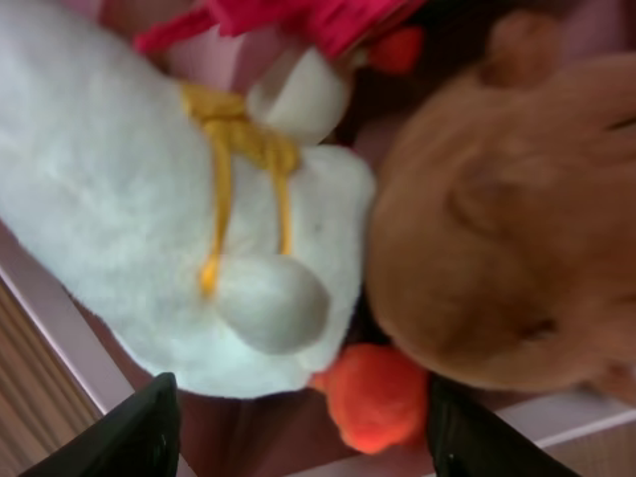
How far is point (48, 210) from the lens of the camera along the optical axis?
0.248 ft

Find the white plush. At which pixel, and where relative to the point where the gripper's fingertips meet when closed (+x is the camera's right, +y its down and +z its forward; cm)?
[104, 212], offset (-3.7, -3.9, -1.7)

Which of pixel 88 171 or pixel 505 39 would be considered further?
pixel 505 39

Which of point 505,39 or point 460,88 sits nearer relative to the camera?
point 505,39

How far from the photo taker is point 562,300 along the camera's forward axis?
0.276ft

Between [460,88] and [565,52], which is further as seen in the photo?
[565,52]

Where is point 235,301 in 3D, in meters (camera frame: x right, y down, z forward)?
(-0.017, 0.013, 0.088)

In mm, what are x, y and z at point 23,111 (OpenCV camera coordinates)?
(-49, -21, 70)

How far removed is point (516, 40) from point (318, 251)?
0.07 metres

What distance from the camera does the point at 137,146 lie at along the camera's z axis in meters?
0.08

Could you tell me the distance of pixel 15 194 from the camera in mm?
74

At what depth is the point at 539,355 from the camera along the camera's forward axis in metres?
0.09

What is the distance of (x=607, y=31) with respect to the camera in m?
0.15

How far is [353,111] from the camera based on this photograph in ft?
0.55

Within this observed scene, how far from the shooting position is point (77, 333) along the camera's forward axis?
0.345 ft

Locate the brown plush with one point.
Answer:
[554, 225]

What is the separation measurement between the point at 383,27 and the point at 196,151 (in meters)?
0.07

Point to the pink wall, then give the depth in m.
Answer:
(51,318), 0.100 m

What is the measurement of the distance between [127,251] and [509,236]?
75 millimetres

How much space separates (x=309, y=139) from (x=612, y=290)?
0.288 feet
